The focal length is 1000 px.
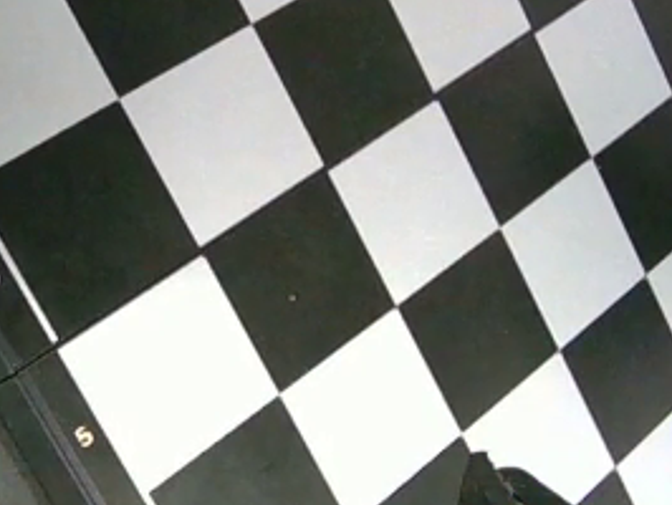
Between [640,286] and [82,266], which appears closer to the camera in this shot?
[82,266]

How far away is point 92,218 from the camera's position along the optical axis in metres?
0.173

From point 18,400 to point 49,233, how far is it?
29 mm

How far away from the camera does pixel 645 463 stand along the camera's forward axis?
0.805 ft

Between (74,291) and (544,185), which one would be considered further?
(544,185)

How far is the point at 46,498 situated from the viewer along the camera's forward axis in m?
0.183

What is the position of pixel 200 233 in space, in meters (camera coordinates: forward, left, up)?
(0.185, 0.025, 0.004)

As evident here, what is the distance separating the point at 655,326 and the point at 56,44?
0.155 meters

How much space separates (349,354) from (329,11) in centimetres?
6.9

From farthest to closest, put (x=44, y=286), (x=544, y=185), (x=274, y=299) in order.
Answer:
1. (x=544, y=185)
2. (x=274, y=299)
3. (x=44, y=286)

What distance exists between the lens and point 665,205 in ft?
0.817

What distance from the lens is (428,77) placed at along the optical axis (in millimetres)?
212

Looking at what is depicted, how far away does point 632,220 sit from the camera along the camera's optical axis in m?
0.243

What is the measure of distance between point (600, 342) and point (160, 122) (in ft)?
0.382

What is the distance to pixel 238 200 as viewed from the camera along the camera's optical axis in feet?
0.619

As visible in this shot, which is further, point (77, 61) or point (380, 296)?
point (380, 296)

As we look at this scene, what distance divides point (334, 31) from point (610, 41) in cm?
7.5

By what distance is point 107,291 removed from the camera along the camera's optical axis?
6.90 inches

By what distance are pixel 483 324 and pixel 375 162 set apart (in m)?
0.043

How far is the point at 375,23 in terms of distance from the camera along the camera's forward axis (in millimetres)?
205

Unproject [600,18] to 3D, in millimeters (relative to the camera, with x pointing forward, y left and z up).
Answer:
(238, -61, 55)

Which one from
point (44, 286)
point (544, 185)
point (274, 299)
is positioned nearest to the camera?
point (44, 286)

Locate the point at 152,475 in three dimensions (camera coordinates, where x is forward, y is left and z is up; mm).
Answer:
(181, 34, -40)
